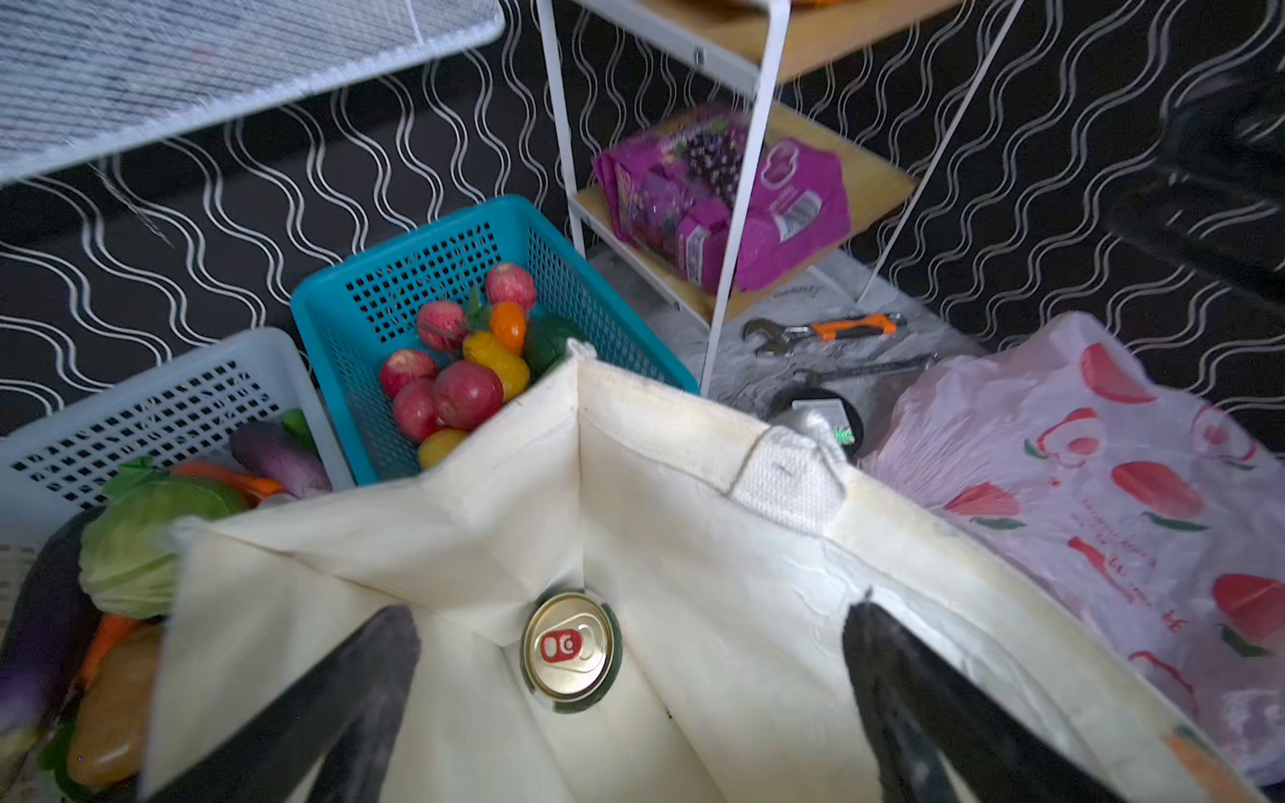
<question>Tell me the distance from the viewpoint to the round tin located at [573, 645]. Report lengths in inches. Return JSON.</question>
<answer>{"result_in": 10.7}</answer>
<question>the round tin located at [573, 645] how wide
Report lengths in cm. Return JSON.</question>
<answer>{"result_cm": 6.1}</answer>
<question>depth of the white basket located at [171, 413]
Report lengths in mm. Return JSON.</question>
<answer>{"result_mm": 406}</answer>
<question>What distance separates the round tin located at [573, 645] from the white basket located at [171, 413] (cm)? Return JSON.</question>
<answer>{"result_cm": 42.1}</answer>
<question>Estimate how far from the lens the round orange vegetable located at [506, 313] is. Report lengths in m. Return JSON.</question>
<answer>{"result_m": 0.487}</answer>
